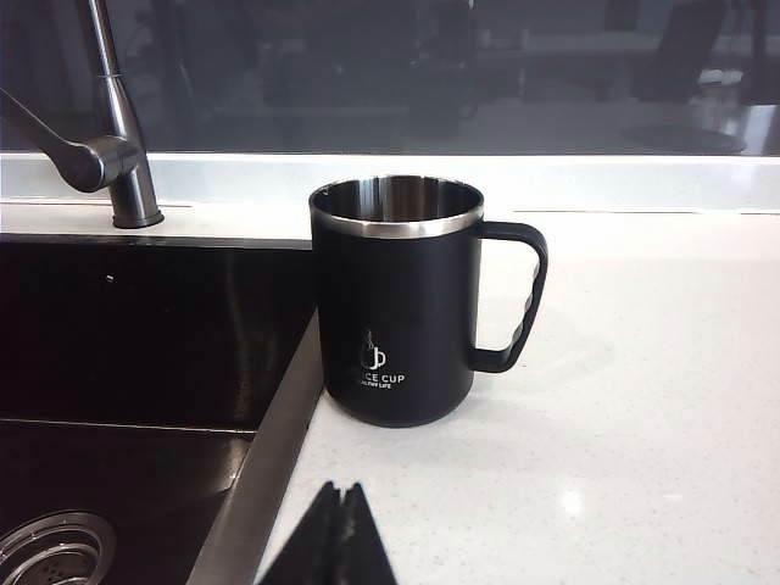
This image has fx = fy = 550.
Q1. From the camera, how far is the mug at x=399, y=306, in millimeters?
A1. 242 mm

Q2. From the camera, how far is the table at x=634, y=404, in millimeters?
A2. 296 mm

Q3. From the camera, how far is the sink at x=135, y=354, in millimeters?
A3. 540 mm

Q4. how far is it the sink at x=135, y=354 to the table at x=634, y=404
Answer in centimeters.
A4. 45.2 cm

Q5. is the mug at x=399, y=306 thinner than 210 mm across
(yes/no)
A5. yes

